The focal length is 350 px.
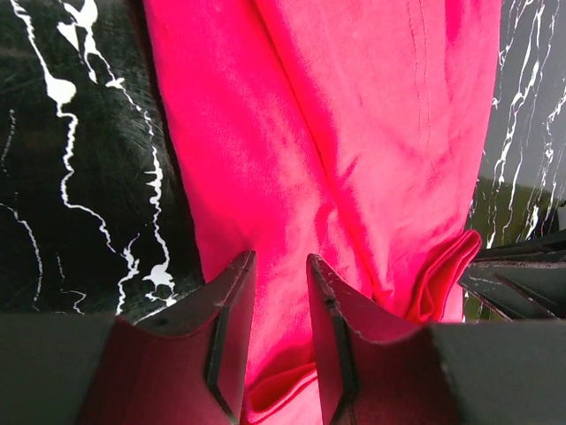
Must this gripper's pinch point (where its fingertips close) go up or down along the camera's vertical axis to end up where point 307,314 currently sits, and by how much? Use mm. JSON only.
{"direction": "down", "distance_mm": 32}

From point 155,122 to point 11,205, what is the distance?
48 millimetres

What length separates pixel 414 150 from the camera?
202 millimetres

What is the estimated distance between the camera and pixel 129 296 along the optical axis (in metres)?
0.12

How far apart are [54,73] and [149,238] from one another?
0.06m

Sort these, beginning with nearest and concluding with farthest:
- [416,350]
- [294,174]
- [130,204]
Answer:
[416,350] → [130,204] → [294,174]

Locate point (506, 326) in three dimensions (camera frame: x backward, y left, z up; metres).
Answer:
(-0.034, -0.022, -0.011)

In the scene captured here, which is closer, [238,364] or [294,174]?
[238,364]

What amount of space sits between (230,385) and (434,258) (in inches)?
7.57

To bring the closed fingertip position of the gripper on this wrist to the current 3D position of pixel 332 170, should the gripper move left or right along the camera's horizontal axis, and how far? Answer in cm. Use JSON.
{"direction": "right", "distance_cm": 2.5}

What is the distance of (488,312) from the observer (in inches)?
15.65

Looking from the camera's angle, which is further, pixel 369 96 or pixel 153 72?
pixel 369 96

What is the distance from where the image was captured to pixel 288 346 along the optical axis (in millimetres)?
174

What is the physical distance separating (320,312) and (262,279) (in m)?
0.07

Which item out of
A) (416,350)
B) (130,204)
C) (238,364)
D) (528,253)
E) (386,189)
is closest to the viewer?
(416,350)

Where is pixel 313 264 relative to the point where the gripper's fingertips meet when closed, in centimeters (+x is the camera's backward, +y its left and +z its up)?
(2.5, -1.2, 0.2)

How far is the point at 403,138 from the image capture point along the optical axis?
194 mm

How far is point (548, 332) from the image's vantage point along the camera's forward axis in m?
0.03

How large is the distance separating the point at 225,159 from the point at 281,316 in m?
0.08

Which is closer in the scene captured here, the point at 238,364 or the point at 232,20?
the point at 238,364

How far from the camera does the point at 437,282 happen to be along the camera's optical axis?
0.755ft

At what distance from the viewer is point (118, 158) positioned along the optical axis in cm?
11.0

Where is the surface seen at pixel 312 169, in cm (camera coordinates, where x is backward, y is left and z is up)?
(-16.0, -1.3, 2.1)

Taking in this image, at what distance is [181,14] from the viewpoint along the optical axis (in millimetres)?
106

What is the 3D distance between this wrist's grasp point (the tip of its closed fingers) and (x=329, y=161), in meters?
0.05

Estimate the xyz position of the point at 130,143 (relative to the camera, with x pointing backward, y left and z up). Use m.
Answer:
(-0.112, 0.050, 0.023)

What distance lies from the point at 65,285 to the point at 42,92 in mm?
59
